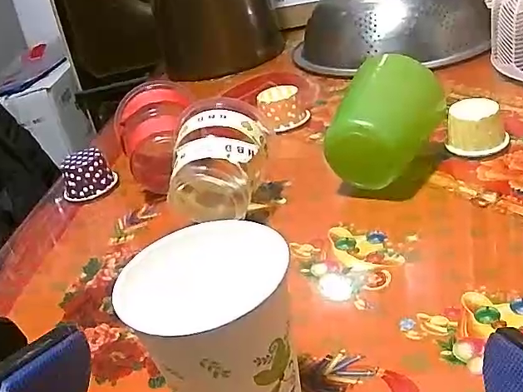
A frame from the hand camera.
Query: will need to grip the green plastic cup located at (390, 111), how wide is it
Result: 0.064 metres
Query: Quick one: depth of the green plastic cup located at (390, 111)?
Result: 0.401 metres
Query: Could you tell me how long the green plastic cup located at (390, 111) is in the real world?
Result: 0.099 metres
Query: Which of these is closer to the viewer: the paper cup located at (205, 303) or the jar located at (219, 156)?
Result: The paper cup
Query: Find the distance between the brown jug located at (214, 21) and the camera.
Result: 0.722 metres
